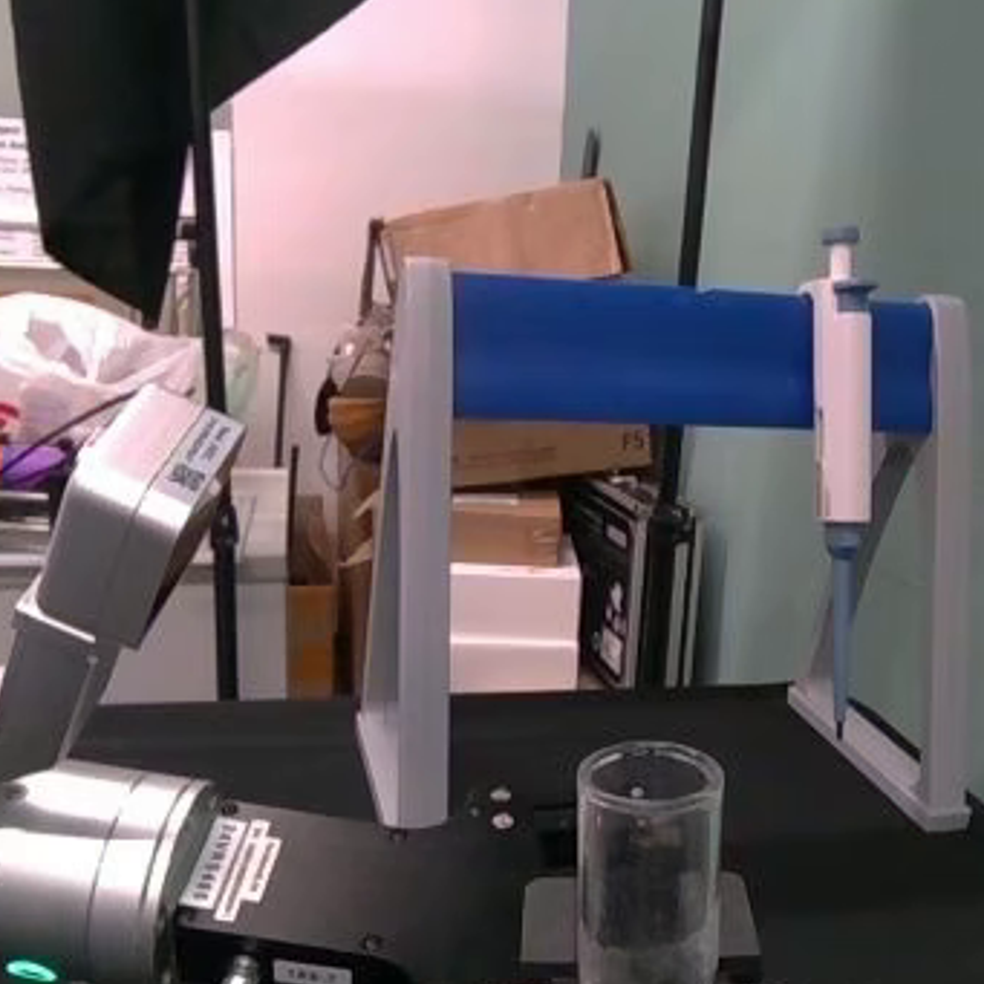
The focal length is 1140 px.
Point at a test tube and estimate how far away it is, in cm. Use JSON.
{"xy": [650, 895], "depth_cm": 14.4}
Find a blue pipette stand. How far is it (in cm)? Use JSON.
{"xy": [659, 347], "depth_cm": 55.6}
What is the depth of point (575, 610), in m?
1.765
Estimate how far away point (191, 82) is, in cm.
104.3
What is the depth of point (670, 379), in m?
0.559
